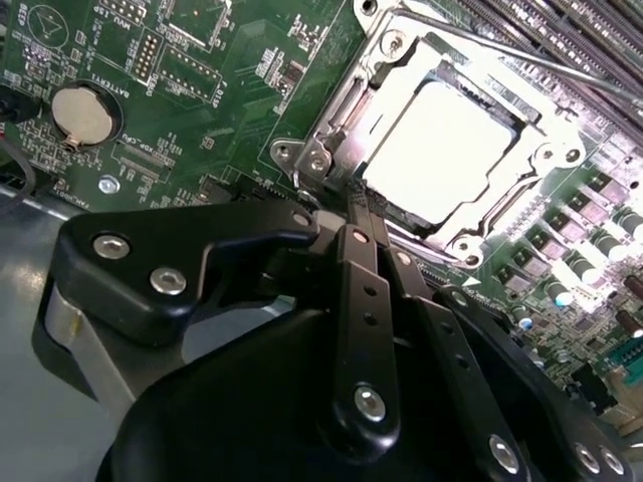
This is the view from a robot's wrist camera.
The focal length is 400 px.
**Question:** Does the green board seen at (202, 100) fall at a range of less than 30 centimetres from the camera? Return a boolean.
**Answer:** True

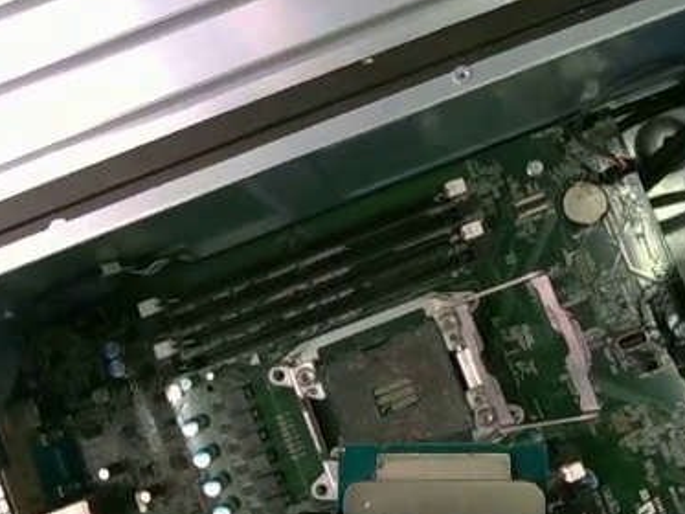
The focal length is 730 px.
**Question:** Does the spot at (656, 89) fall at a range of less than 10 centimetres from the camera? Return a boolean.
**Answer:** False

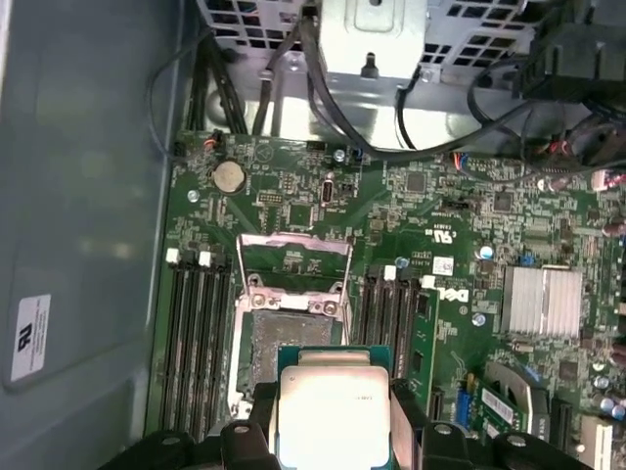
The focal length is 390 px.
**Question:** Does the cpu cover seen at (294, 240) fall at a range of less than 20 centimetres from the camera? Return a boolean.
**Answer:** False

